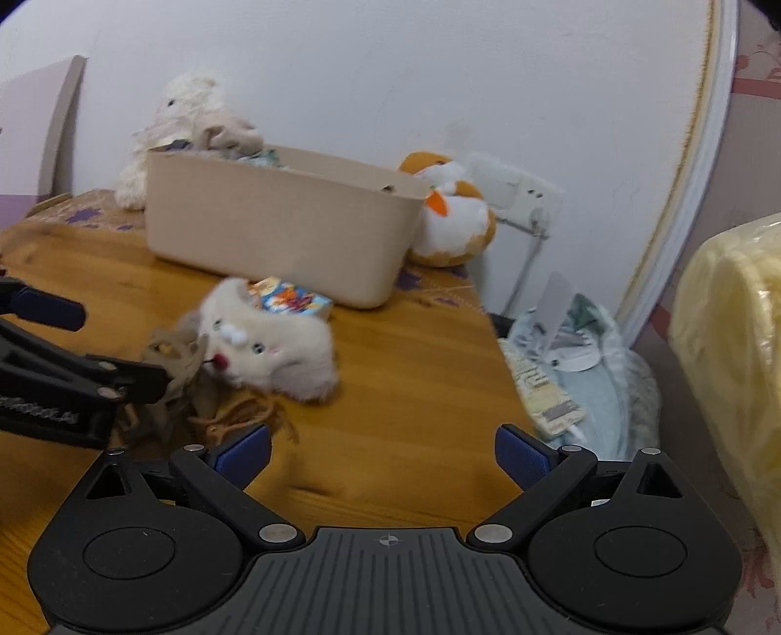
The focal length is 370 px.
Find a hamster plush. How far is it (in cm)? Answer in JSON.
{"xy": [256, 349], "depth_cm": 20.8}
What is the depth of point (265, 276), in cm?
32.7
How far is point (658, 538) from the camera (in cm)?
4.5
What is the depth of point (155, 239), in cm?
31.6
